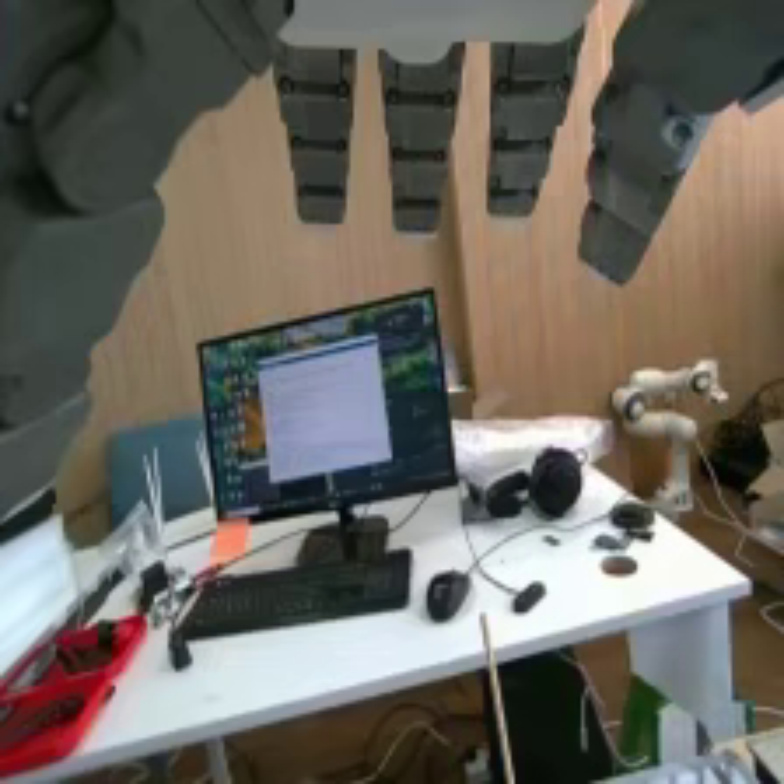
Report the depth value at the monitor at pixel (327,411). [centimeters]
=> roughly 106.0 cm
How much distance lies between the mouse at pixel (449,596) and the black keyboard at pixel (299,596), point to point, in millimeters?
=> roughly 299 mm
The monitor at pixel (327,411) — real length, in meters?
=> roughly 0.535 m
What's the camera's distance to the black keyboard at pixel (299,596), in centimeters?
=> roughly 90.9 cm
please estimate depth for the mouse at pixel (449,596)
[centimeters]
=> roughly 79.1 cm
